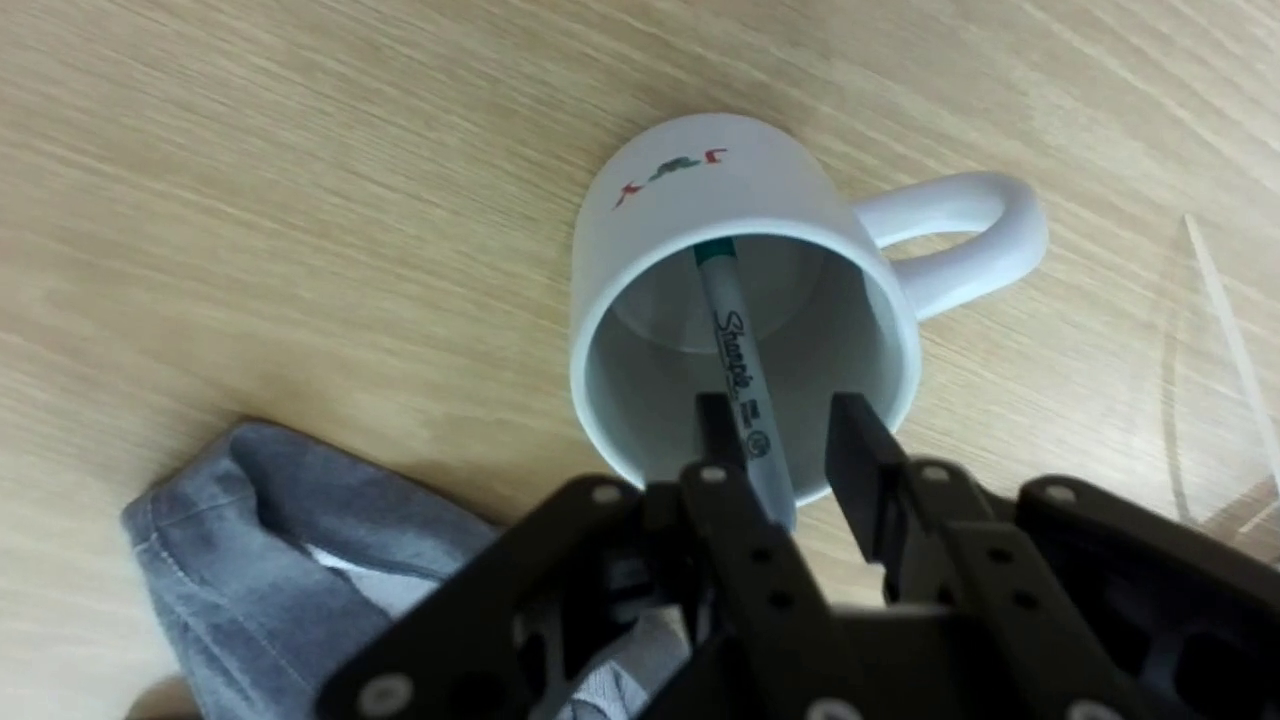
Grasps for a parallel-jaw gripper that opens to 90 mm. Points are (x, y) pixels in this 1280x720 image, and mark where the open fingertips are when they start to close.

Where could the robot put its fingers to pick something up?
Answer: [[1176, 297], [1233, 265]]

